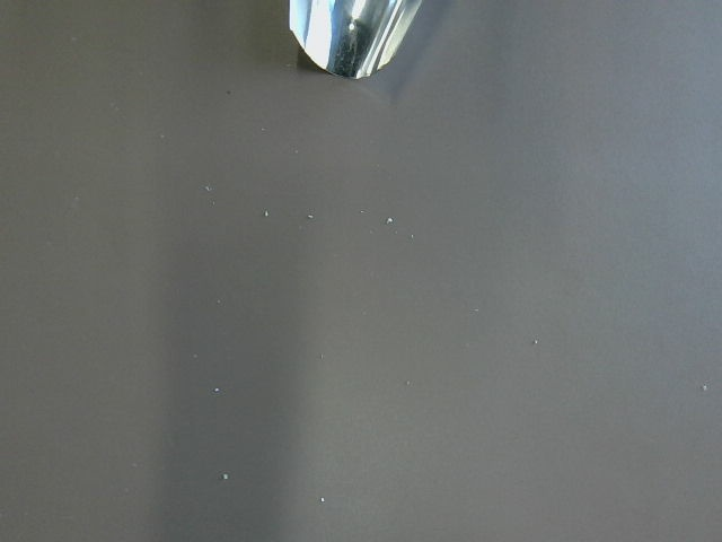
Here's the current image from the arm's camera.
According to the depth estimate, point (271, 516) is 348 mm from the camera.
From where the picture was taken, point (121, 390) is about 352 mm away.
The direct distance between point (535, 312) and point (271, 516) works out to 220 mm.
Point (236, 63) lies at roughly 343 mm from the camera.
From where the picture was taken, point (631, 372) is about 333 mm away.
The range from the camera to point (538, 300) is 335 mm.
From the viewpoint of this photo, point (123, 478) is 353 mm away.
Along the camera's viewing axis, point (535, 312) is 335 mm out.
